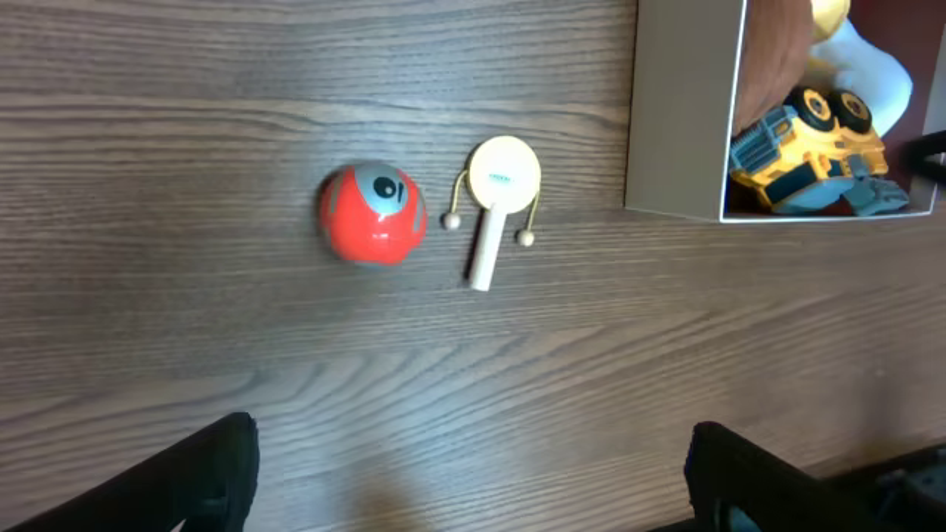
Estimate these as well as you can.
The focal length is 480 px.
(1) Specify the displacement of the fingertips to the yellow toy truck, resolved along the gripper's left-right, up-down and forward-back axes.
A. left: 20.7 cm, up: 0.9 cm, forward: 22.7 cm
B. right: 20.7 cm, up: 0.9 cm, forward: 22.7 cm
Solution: B
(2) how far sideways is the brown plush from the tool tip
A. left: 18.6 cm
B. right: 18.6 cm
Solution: B
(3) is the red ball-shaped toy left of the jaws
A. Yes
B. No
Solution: A
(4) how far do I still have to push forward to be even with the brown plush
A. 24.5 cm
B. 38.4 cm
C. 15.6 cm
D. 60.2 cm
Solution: A
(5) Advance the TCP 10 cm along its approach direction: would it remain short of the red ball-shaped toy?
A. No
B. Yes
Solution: B
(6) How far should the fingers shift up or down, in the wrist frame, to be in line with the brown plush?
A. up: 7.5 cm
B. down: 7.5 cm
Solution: A
